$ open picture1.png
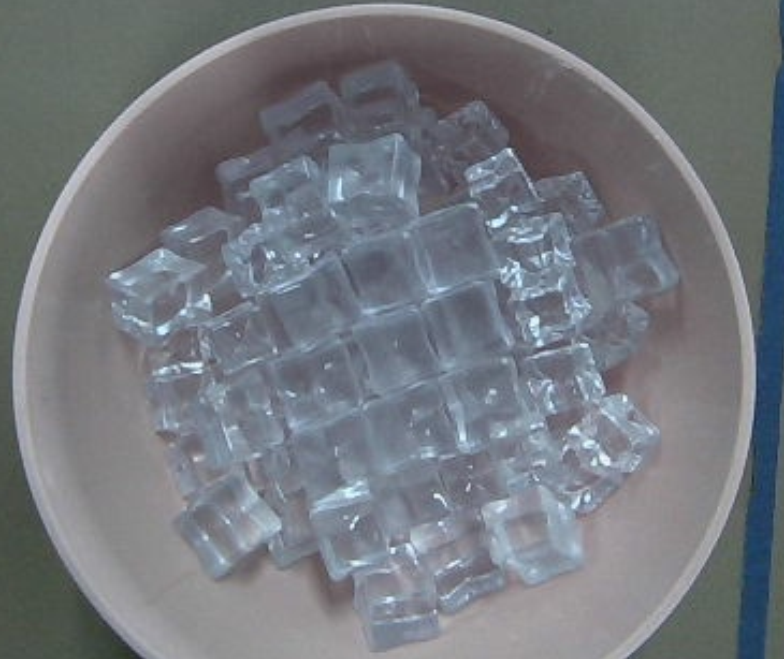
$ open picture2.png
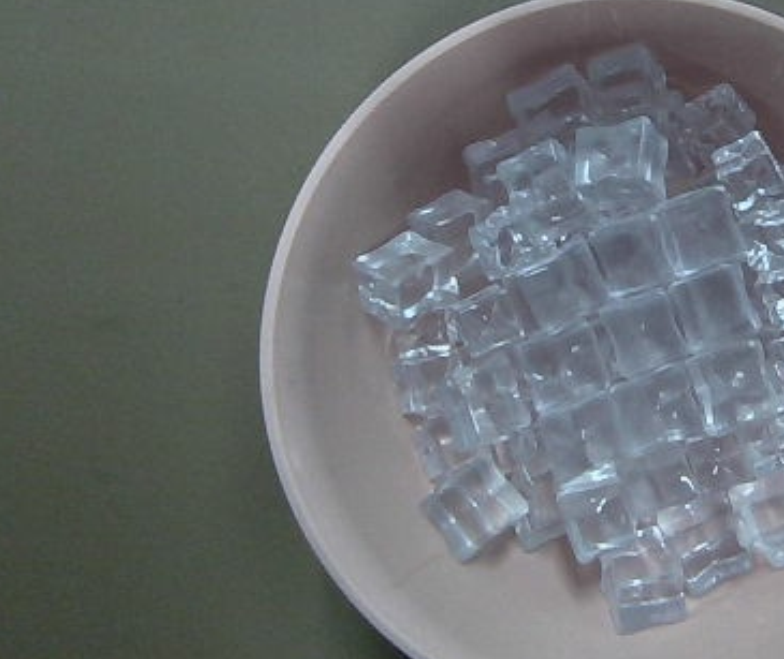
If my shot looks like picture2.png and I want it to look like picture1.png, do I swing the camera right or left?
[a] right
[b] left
a
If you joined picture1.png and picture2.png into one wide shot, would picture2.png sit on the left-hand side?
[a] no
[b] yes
b
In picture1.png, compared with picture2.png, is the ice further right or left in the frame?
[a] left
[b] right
a
